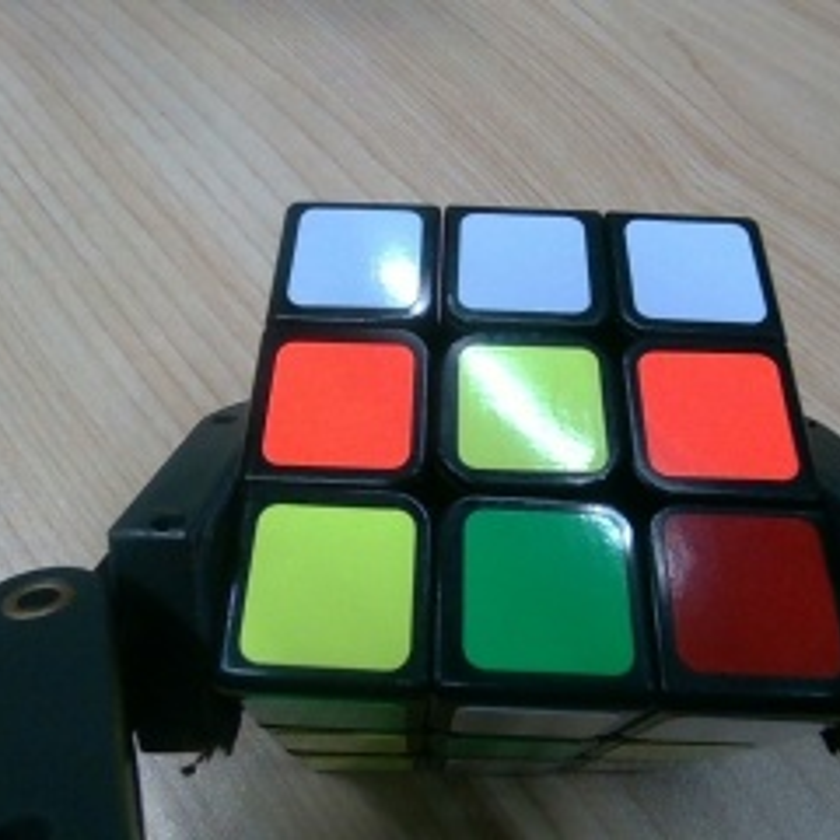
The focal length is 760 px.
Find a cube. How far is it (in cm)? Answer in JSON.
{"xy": [544, 460], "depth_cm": 6.6}
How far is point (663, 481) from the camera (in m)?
0.07
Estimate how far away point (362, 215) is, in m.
0.08
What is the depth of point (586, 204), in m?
0.17
